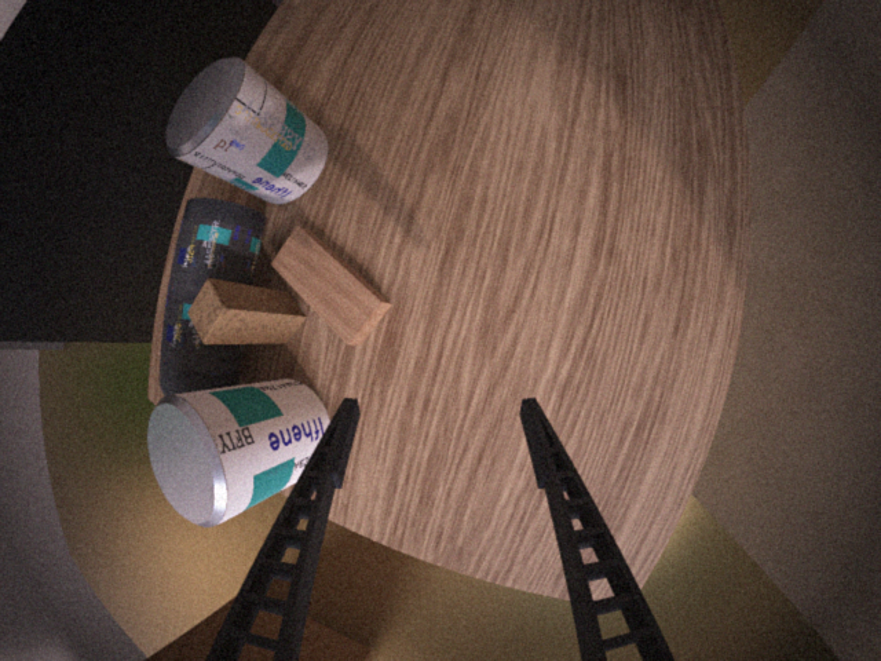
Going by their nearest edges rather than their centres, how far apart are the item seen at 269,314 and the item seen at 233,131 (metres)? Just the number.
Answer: 0.072
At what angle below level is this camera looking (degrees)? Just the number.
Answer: 76
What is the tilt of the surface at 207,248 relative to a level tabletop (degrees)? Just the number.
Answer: 39
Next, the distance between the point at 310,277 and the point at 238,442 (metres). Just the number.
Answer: 0.119
